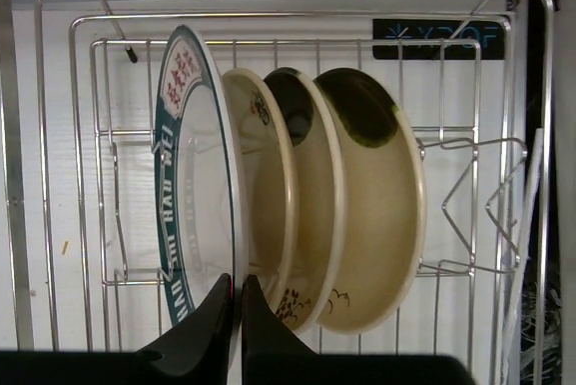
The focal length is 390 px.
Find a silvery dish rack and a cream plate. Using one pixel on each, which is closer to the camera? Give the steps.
Silvery dish rack: at (452, 66), depth ≈ 30.4 cm
Cream plate: at (262, 131), depth ≈ 19.2 cm
Compare the depths: 19.2 < 30.4
Answer: cream plate
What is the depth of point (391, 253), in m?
0.19
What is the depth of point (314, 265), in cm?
18.0
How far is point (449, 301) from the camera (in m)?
0.32
